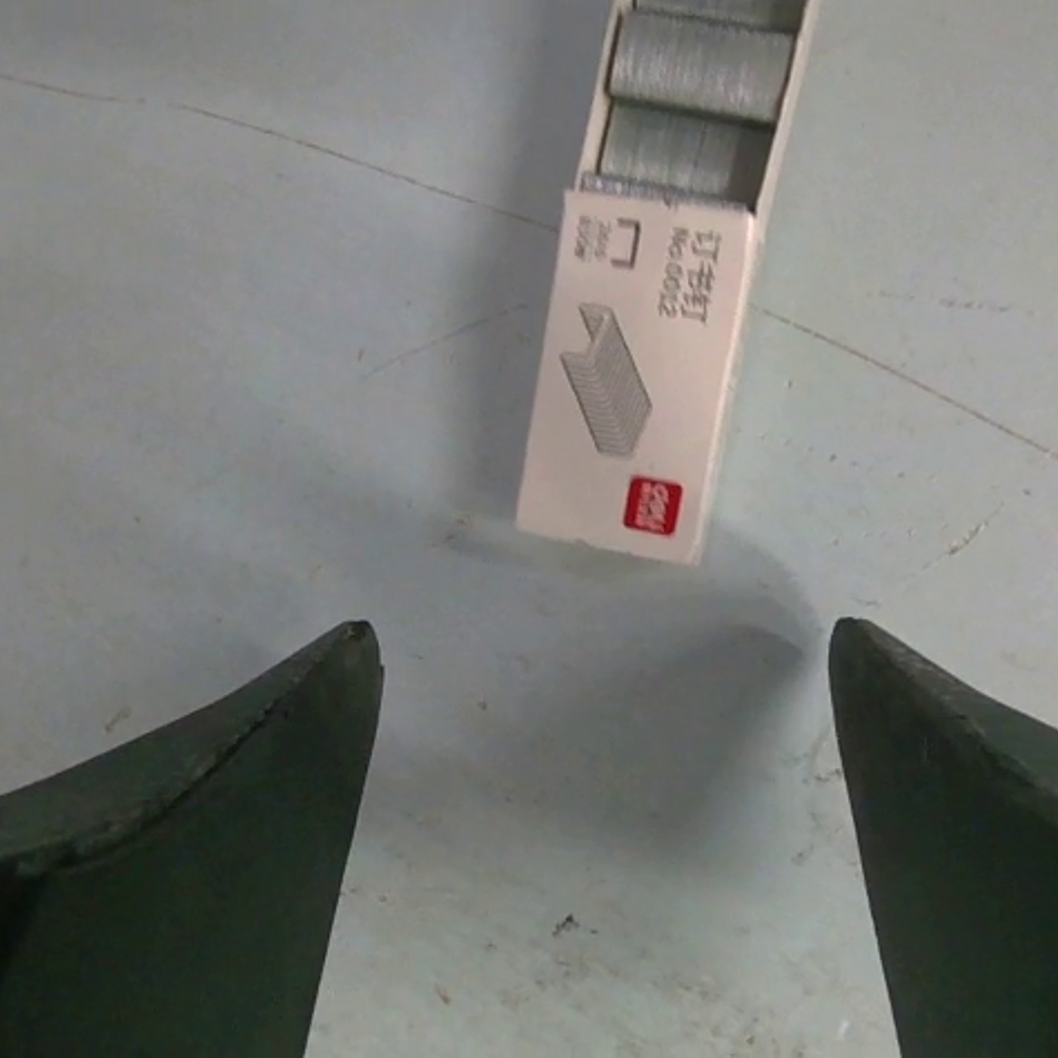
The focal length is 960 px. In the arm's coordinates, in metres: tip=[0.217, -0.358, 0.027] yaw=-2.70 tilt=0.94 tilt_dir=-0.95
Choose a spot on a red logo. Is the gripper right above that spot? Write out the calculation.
Red logo: at (655, 495)
Where the gripper would land: (629, 631)
Offset right in the image ≈ 0.008 m
Offset up in the image ≈ 0.023 m
Image right, in the arm's axes = (cos(yaw), sin(yaw)) = (cos(-2.70), sin(-2.70)) = (-0.904, -0.427)
Image up, in the arm's axes = (-sin(yaw), cos(yaw)) = (0.427, -0.904)
Move = offset right × image right + offset up × image up = 0.008 × (-0.904, -0.427) + 0.023 × (0.427, -0.904) = (0.003, -0.024) m
Goal = tip + move = (0.217, -0.358) + (0.003, -0.024) = (0.220, -0.382) m
Distance to move = √(0.003² + (-0.024)²) = 0.024 m
Lined up (within 0.02 m)? 0.024 ≥ 0.02, so no
